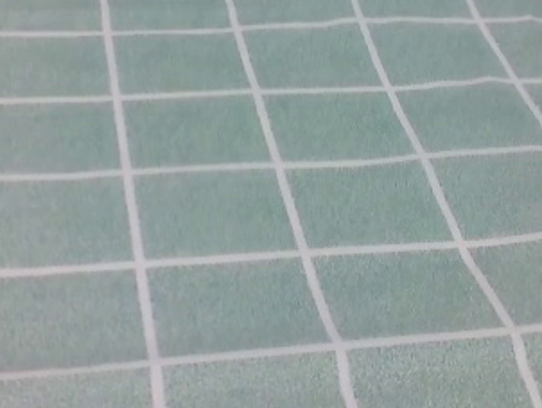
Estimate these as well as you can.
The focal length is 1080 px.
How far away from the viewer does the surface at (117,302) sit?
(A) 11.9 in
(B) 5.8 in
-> (A) 11.9 in
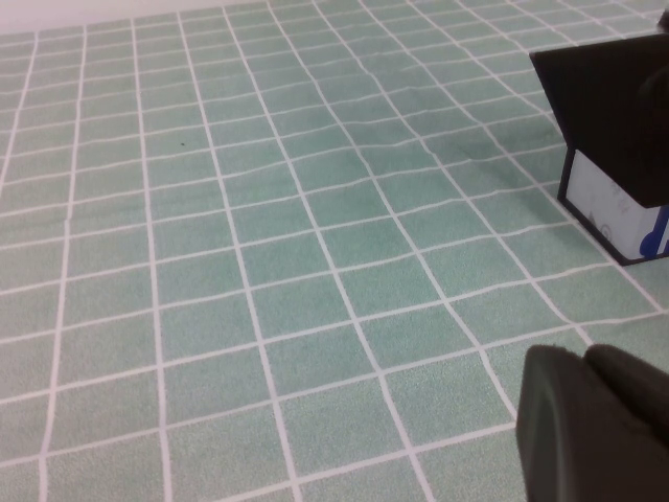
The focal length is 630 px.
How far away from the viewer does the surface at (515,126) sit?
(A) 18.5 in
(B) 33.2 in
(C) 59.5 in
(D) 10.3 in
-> (A) 18.5 in
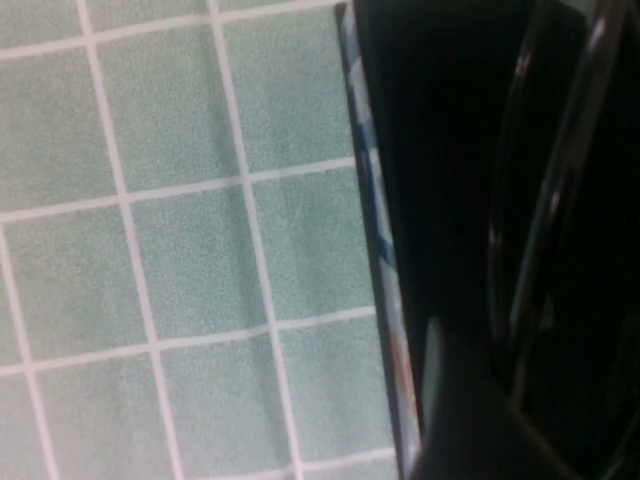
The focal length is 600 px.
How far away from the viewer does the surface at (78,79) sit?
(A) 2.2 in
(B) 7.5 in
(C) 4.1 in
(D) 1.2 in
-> (B) 7.5 in
